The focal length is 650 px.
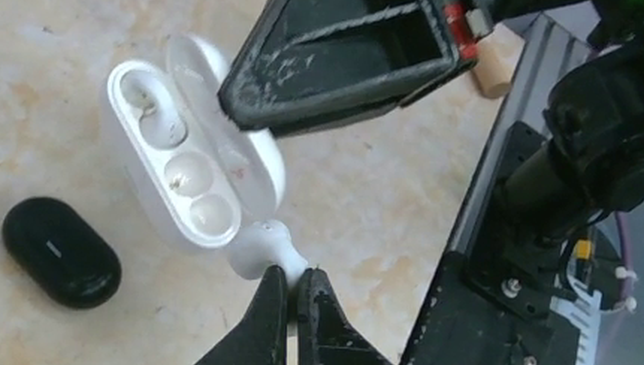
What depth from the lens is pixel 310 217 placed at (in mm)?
427

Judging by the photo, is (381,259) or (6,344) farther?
(381,259)

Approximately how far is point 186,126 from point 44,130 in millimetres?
207

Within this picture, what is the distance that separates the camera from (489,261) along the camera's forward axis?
0.465 m

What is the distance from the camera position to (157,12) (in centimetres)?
46.9

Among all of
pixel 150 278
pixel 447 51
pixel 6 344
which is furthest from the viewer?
pixel 150 278

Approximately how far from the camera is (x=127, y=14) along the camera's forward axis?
1.490 ft

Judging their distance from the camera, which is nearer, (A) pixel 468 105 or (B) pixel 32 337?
(B) pixel 32 337

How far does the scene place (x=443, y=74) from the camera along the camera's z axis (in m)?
0.221

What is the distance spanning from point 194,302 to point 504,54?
1.432 ft

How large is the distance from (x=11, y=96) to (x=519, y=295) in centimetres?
35.8

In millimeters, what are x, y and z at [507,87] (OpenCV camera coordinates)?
(169, -87, 601)

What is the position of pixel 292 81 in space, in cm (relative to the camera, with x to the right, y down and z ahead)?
(-1.0, -3.3, 21.1)

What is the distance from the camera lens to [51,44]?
41.0cm

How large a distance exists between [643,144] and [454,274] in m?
0.145

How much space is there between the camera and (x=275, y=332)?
0.339 feet

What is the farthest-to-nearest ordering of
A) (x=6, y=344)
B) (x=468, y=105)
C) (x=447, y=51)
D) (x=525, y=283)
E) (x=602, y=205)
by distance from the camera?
(x=468, y=105) > (x=525, y=283) > (x=602, y=205) > (x=6, y=344) > (x=447, y=51)

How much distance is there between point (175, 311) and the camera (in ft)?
1.135

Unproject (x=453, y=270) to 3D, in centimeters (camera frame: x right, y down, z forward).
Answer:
(9.2, 6.2, 45.6)

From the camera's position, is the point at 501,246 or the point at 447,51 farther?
the point at 501,246

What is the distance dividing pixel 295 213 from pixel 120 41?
168 mm

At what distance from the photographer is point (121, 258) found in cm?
34.9
